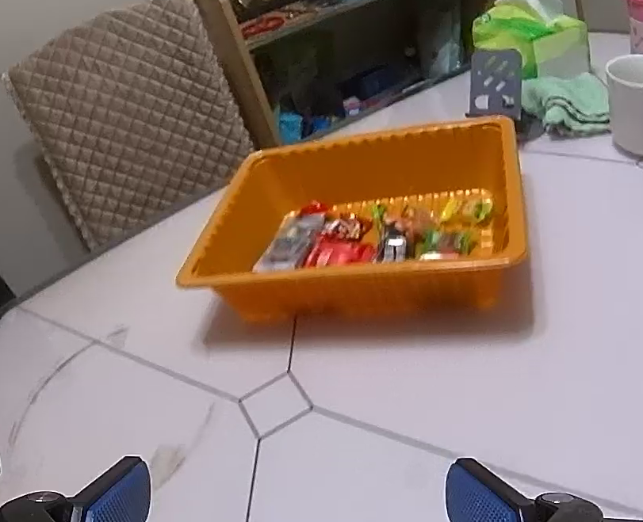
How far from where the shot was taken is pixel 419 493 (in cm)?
34.4

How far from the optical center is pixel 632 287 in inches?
16.49

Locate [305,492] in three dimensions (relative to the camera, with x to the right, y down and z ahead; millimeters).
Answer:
(-10, 150, 367)

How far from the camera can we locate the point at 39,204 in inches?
56.75

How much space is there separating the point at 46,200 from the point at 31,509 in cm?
153.5

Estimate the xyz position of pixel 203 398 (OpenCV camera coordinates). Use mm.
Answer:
(-95, 109, 462)

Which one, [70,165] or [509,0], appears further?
[70,165]

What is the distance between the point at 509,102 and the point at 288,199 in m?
0.26

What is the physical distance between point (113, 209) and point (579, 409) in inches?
44.26

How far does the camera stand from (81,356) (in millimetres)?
554

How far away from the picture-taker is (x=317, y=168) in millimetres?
606

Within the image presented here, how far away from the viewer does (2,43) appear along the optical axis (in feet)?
3.97

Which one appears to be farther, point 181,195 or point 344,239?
point 181,195

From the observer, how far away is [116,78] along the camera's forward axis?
1164 millimetres

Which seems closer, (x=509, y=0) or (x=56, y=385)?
(x=56, y=385)

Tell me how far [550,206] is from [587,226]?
0.04 meters

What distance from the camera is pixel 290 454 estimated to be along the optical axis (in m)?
0.40

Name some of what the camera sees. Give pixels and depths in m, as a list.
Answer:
- green cloth [570,102]: 0.596 m
- orange tray [220,245]: 0.530 m
- phone stand [495,82]: 0.609 m
